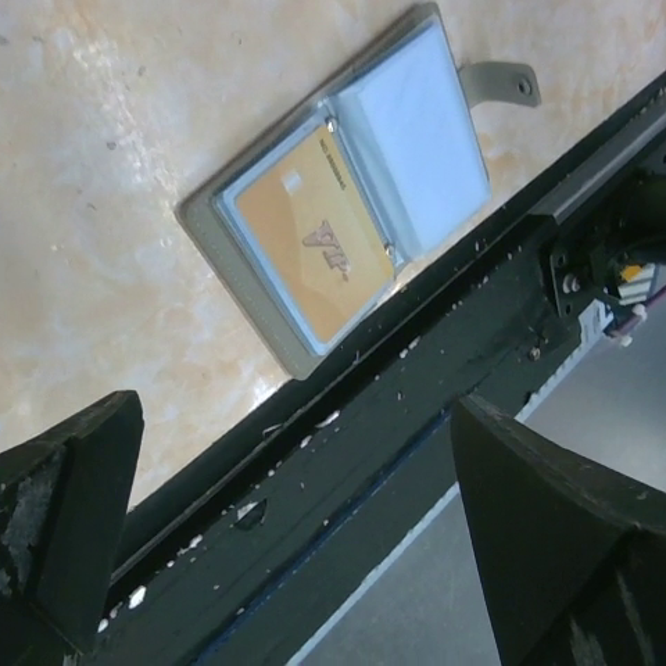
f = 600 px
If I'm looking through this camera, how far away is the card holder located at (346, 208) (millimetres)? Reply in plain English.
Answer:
About 270 mm.
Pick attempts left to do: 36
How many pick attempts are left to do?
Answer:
36 pick attempts
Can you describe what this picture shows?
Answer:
An open card holder with a golden card in it lies on a marbled beige surface beside a worn black metal frame, with two dark gripper jaws in the foreground.
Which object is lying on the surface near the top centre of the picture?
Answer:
It is an open card holder with clear plastic sleeves.
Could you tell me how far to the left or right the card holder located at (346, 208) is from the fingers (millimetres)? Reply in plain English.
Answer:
Roughly 24 mm to the right.
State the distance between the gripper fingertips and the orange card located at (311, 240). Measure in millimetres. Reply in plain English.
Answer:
Estimated at 130 mm.
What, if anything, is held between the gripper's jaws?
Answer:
The gripper isn't holding anything.
